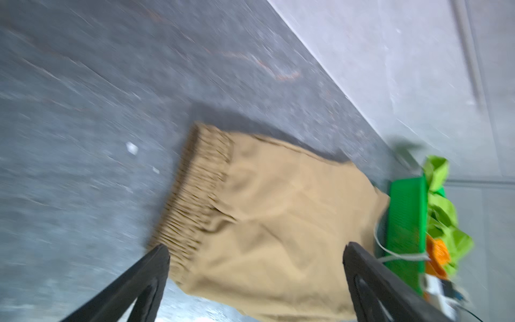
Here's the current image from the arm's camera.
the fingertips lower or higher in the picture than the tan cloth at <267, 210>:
lower
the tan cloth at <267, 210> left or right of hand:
right
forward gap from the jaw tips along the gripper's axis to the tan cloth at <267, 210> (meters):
0.143
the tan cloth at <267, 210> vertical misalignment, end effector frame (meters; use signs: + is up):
-0.103
